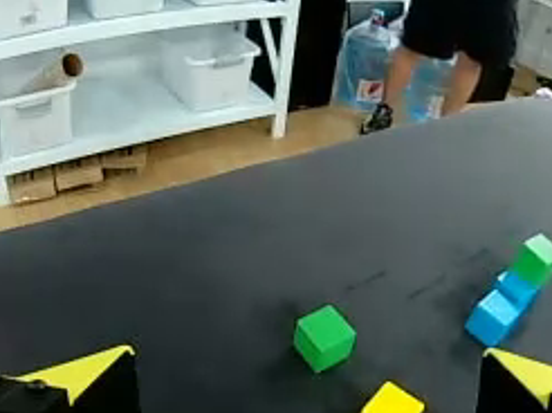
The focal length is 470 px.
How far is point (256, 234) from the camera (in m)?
0.42
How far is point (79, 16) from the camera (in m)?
1.27
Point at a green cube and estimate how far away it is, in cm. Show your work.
Pixel: (322, 335)
Edge pixels: (301, 356), (344, 320)
Size in pixels = √((344 − 301)² + (356 − 320)²) = 56 px
True size ≈ 3.9 cm
Distance from the camera = focal length × true size ÷ size in pixels = 470 × 3.9 ÷ 56 = 32.7 cm
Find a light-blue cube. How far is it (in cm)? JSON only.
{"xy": [497, 313], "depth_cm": 33.4}
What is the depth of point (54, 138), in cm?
137.1
